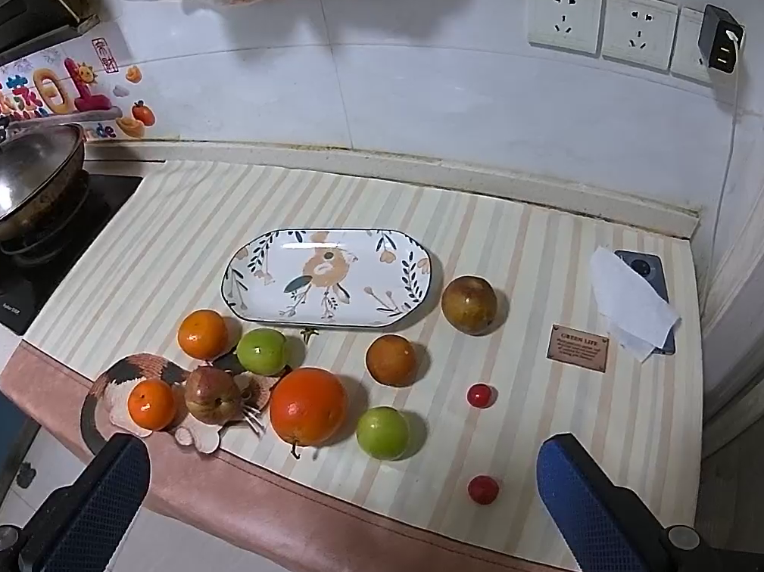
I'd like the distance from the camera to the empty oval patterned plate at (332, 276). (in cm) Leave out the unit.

61.7

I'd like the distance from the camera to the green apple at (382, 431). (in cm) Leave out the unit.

43.5

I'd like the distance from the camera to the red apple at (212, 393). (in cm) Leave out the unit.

48.7

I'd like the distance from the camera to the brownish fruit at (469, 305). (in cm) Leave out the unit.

50.1

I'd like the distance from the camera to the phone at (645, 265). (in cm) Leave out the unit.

53.5

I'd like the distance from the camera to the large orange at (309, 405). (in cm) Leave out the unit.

45.2

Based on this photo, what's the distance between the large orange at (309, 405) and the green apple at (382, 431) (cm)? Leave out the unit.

7.6

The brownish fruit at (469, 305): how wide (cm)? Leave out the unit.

6.9

